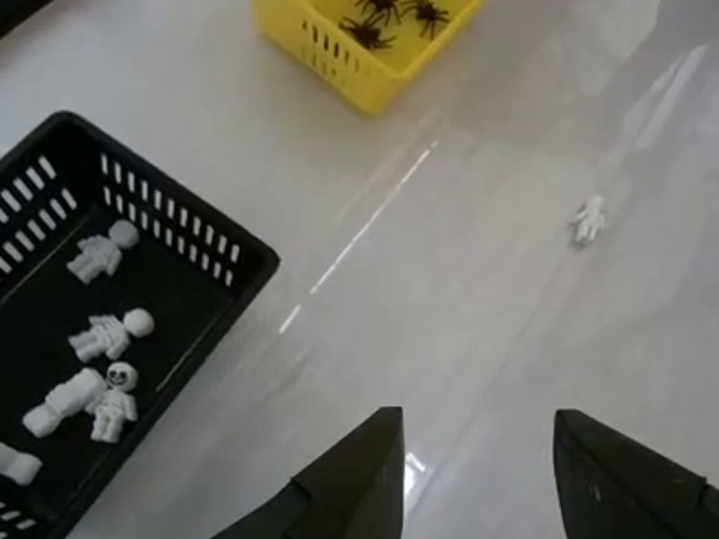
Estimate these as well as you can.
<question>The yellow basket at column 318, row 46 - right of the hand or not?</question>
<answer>no</answer>
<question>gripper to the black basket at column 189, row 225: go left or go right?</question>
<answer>To grasp the black basket at column 189, row 225, the jaws have to slide left.</answer>
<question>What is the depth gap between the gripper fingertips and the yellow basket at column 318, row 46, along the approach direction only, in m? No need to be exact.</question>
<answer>Only counting the approach direction, the yellow basket at column 318, row 46 is forward of the fingertip plane by 0.26 metres.</answer>
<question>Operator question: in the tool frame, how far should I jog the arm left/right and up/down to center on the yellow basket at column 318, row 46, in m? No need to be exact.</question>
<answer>To center the yellow basket at column 318, row 46 on the tool axis, the gripper moves 0.07 metres left and 0.09 metres up.</answer>
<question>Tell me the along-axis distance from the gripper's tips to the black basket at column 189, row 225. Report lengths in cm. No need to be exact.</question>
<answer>The axial distance from the jaws to the black basket at column 189, row 225 is 17 centimetres.</answer>
